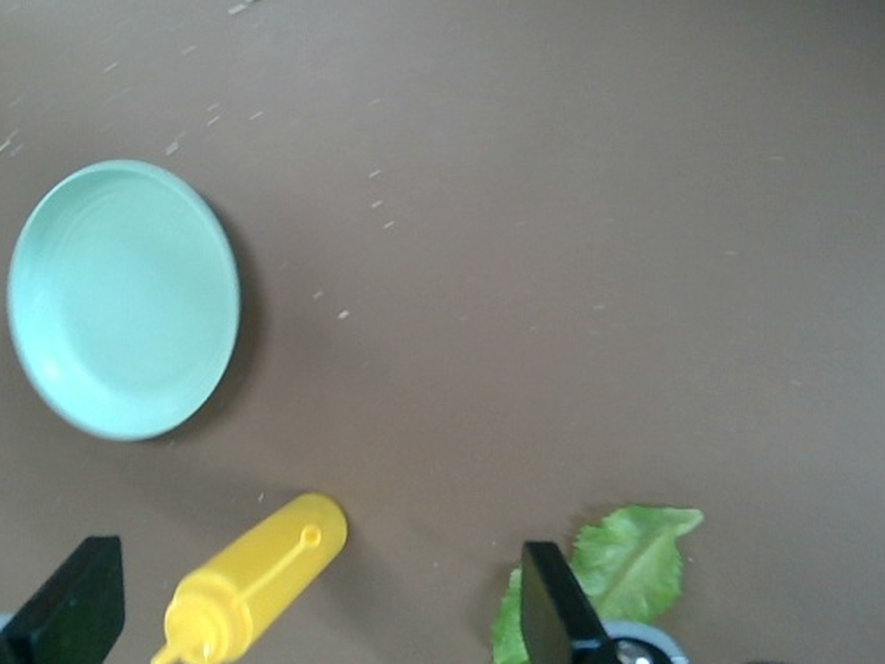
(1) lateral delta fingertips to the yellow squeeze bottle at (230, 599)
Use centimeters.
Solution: left by 5.9
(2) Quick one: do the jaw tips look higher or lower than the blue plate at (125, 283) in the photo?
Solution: lower
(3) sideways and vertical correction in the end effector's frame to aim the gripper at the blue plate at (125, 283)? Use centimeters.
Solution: left by 17.1 and up by 3.9
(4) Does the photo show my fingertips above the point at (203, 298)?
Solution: no
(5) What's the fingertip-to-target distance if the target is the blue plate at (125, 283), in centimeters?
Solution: 39.2
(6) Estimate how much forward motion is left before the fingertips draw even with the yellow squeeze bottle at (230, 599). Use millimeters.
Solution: 164
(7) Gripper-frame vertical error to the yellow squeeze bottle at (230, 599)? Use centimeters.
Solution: down by 10.5
